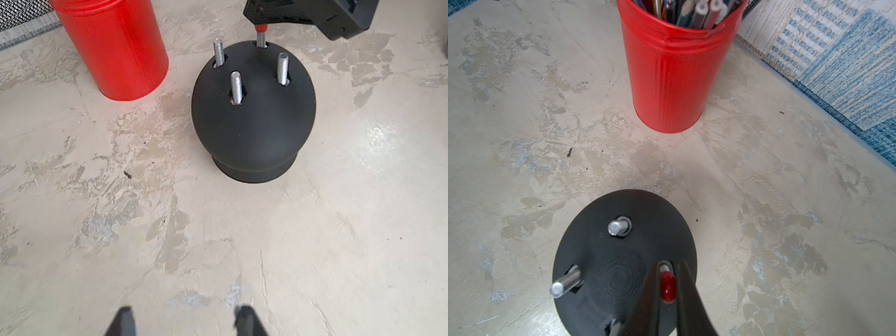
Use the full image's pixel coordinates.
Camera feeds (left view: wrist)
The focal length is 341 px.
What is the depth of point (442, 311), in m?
0.267
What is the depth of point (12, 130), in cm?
45.8
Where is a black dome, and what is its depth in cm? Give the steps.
Location: (252, 121)
Opposite edges: (208, 61), (297, 154)
Size in the image = √((297 − 208)² + (154 − 61)²) = 129 px
Actual size ≈ 10.9 cm
Depth = focal length × actual size / size in the image = 341 × 10.9 / 129 = 28.8 cm
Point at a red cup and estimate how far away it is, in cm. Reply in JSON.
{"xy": [112, 36], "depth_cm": 36.9}
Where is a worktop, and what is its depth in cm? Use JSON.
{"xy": [245, 247], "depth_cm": 32.1}
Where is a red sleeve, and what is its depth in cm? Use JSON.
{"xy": [260, 29], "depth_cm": 28.5}
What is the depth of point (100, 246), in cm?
34.7
